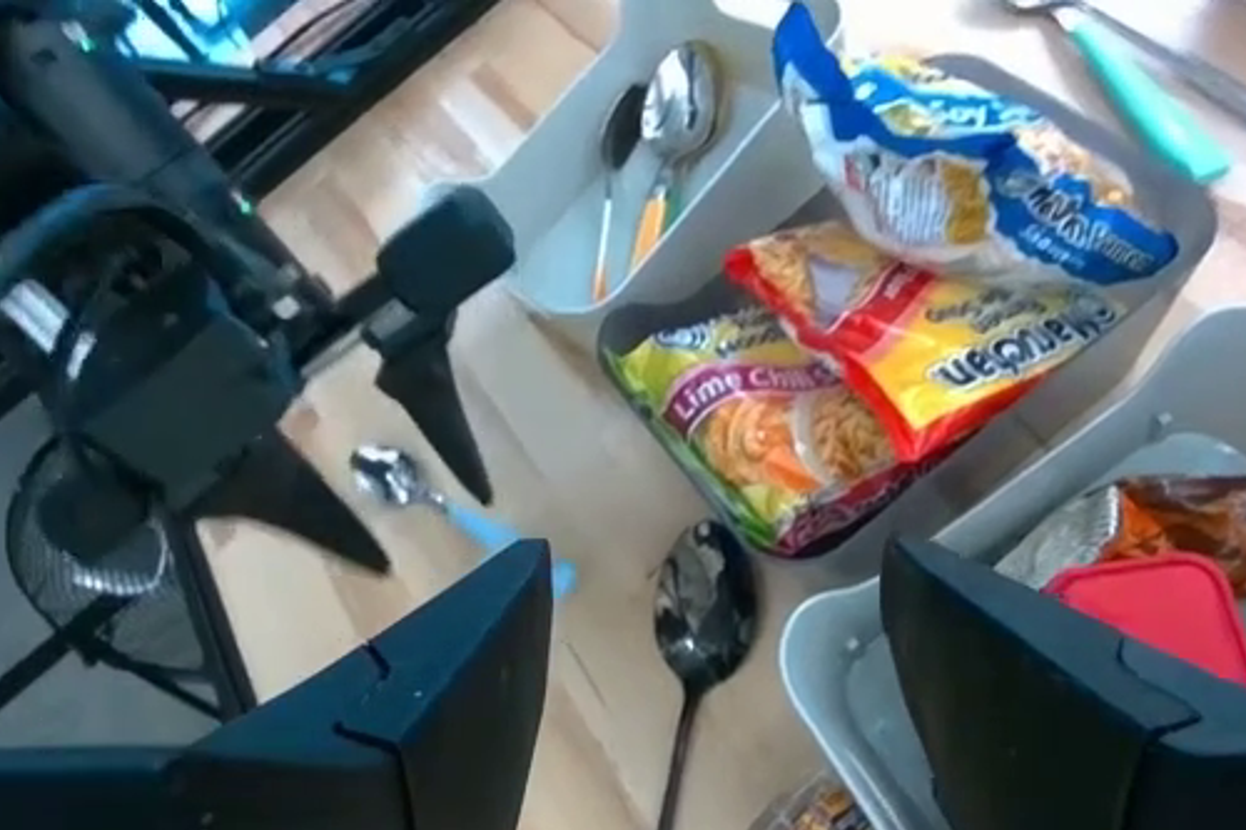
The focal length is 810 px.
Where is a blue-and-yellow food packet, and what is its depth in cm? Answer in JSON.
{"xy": [978, 198], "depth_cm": 24.5}
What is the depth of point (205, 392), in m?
0.213
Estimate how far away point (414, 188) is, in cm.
52.9
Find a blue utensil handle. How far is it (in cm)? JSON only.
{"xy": [1162, 120], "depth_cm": 35.6}
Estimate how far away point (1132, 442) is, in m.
0.298
